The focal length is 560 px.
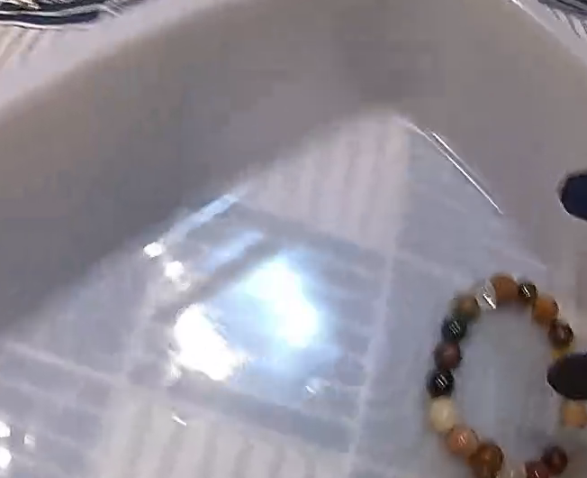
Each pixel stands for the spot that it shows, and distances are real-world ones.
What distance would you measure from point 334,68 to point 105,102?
9.2 cm

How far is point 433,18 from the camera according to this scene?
202mm

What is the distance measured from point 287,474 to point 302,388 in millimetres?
27

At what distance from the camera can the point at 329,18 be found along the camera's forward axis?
0.600ft

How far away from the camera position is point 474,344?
0.184 m

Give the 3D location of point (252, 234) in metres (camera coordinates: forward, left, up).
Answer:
(0.192, 0.014, 0.001)

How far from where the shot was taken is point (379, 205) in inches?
8.16

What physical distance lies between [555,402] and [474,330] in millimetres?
41

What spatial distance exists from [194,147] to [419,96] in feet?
0.342

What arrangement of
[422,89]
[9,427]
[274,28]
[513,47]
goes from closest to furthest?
[9,427]
[274,28]
[513,47]
[422,89]

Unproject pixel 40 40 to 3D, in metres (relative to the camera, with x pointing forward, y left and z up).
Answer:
(0.234, 0.113, 0.101)

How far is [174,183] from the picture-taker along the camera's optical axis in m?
0.181

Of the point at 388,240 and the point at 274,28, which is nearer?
the point at 274,28

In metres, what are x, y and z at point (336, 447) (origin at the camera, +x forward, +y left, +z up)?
(0.161, -0.014, -0.063)

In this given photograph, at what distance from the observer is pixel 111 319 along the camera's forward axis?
0.553 ft

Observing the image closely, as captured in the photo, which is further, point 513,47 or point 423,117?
point 423,117

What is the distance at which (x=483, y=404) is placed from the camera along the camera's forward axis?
0.174 m

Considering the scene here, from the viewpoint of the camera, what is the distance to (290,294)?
18.3cm

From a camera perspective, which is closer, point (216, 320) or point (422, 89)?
point (216, 320)

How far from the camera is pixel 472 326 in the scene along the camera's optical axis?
187 mm

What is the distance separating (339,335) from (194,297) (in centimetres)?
4.9

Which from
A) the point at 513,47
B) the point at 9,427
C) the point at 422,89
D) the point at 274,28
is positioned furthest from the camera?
the point at 422,89

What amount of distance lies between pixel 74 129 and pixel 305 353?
0.097 m
